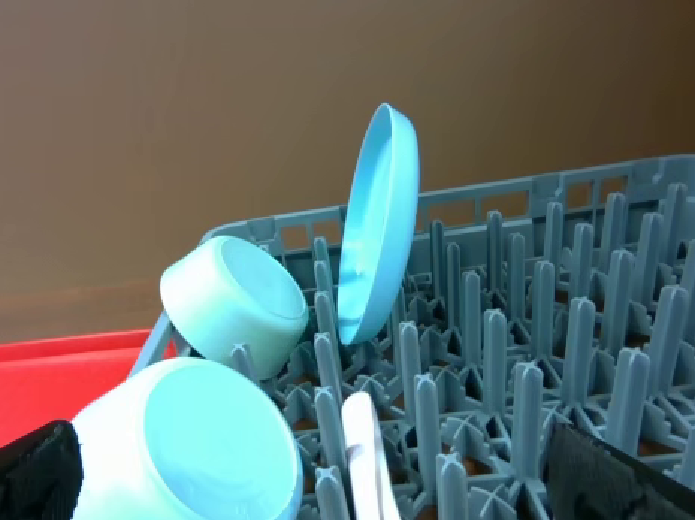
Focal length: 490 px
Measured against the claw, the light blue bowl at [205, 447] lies left.
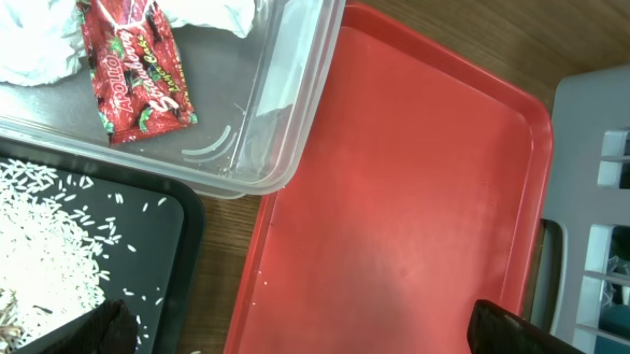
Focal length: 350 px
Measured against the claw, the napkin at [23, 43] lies left.
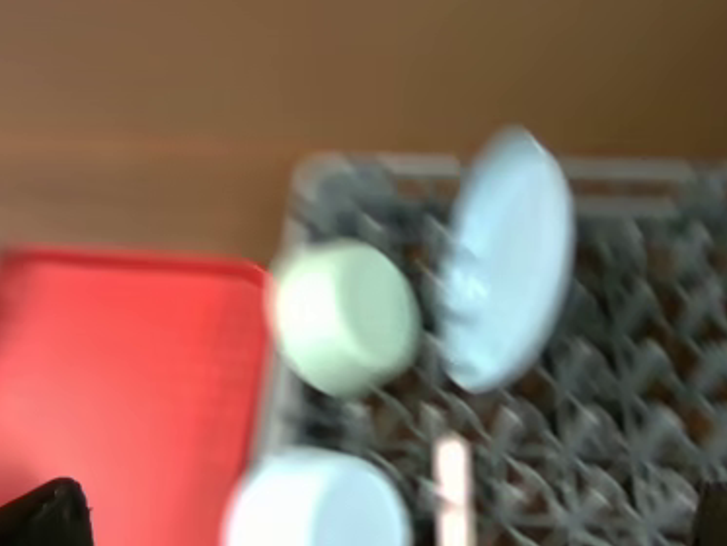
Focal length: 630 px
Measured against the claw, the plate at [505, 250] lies right.
